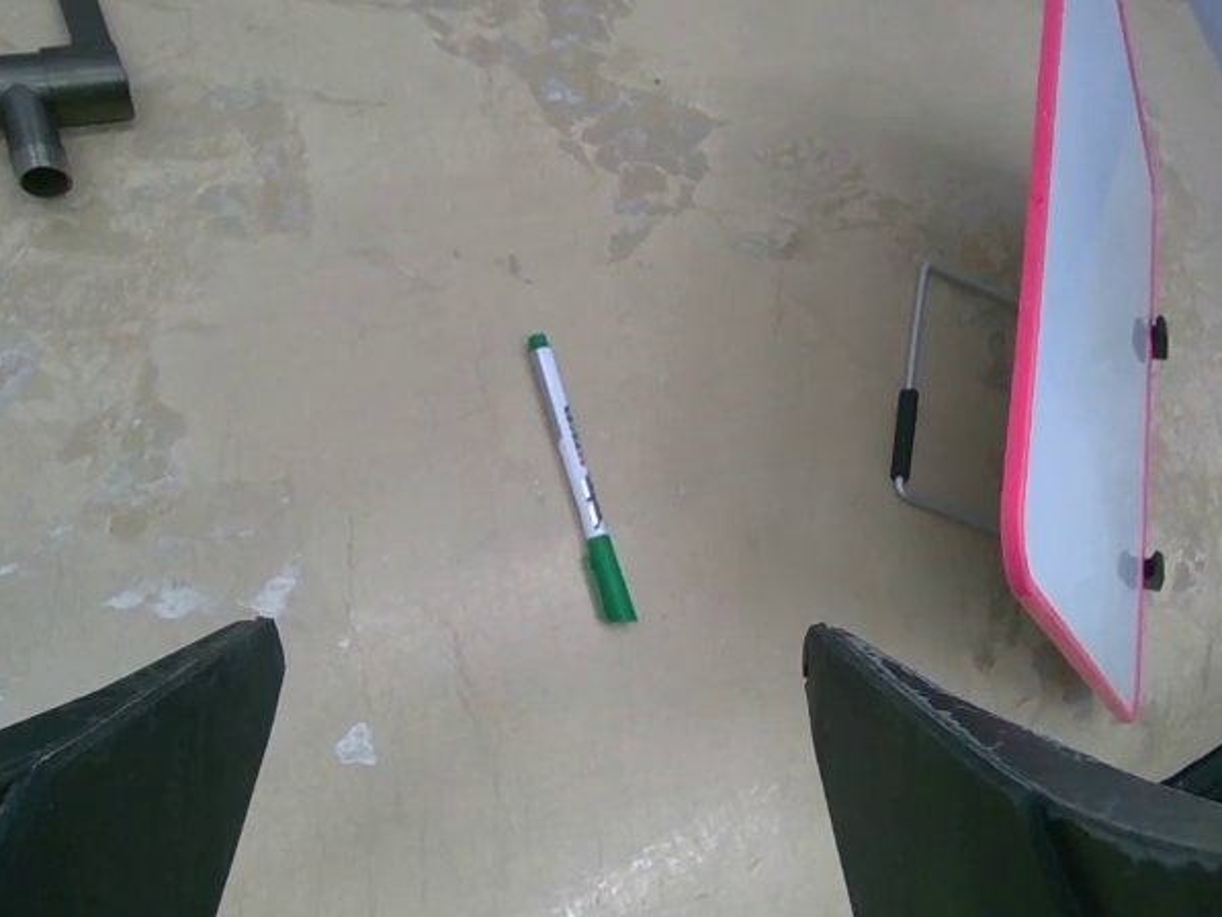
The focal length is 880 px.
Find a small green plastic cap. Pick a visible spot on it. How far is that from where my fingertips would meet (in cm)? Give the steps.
Where the fingertips would meet: at (537, 644), depth ≈ 14.8 cm
Small green plastic cap: at (604, 561), depth ≈ 40.0 cm
Forward = object depth − fingertip depth = 40.0 − 14.8 = 25.2 cm
Right of the fingertips ≈ 1.7 cm
Down from the fingertips ≈ 0.4 cm
Total distance = √(forward² + right² + down²) = √(25.2² + 1.7² + 0.4²) = 25.3 cm
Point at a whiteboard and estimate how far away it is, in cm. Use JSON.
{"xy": [1073, 502], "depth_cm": 33.4}
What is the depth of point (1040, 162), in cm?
31.0
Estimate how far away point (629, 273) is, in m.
0.452
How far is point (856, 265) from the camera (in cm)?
50.5
